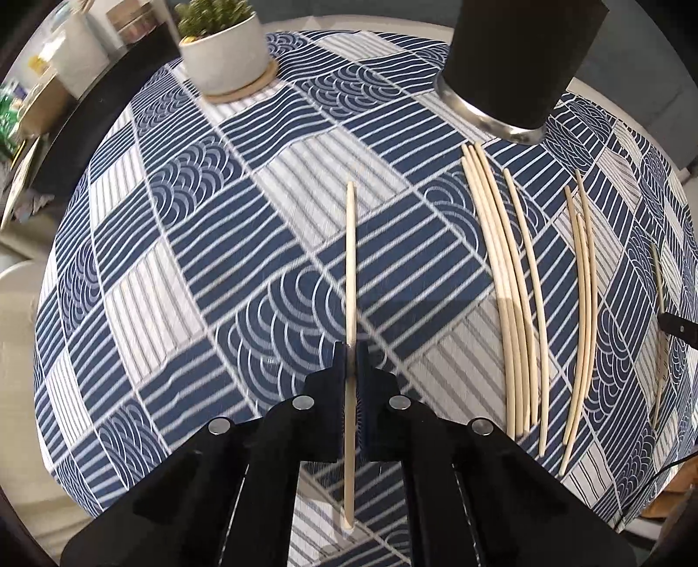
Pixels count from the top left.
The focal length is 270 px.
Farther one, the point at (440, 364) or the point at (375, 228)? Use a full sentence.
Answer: Between the point at (440, 364) and the point at (375, 228), the object deeper in the scene is the point at (375, 228).
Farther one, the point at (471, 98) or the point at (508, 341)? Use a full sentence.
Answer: Between the point at (471, 98) and the point at (508, 341), the object deeper in the scene is the point at (471, 98).
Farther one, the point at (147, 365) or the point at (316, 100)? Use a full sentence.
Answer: Between the point at (147, 365) and the point at (316, 100), the object deeper in the scene is the point at (316, 100).
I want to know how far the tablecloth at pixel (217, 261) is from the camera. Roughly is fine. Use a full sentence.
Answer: The camera is separated from the tablecloth at pixel (217, 261) by 14 cm.
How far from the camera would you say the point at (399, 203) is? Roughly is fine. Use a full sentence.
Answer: In this image, the depth of the point at (399, 203) is roughly 15 cm.
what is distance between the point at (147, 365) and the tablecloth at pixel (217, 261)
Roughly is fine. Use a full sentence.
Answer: Measured point to point, the point at (147, 365) and the tablecloth at pixel (217, 261) are 8 cm apart.
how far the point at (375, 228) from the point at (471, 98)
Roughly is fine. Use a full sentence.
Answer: The point at (471, 98) lies at a distance from the point at (375, 228) of about 14 cm.
